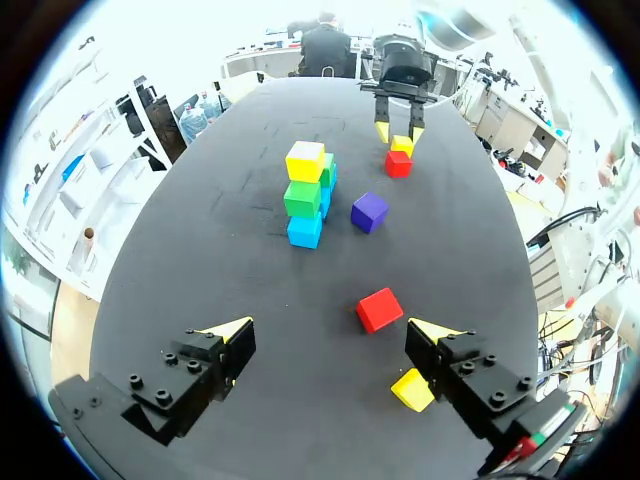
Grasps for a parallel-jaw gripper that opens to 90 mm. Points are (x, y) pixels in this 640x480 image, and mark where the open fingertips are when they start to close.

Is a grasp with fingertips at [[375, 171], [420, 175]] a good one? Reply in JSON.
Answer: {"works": true}

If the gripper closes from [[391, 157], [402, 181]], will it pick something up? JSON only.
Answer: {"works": true}

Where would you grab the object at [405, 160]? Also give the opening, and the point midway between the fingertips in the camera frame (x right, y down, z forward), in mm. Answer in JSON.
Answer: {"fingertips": [[373, 164], [417, 179]], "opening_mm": 71, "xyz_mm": [100, -110, 294]}

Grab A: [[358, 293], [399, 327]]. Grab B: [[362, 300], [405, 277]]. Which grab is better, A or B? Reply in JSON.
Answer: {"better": "A", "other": "finger_hits_object"}

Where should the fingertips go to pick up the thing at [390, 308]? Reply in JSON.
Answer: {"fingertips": [[352, 326], [398, 300]]}

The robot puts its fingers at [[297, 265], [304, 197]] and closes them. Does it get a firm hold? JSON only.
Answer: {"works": false, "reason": "finger_hits_object"}

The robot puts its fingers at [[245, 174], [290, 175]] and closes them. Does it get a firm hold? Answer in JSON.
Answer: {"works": false, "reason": "finger_hits_object"}

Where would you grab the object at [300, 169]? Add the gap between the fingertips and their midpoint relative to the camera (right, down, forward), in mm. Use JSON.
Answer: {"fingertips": [[279, 180], [332, 183]], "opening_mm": 55, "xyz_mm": [-25, -64, 208]}

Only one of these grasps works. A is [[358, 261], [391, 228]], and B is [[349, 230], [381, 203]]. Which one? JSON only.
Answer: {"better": "B", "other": "misses"}

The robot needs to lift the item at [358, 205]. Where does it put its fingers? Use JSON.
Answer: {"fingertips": [[348, 234], [389, 206]]}

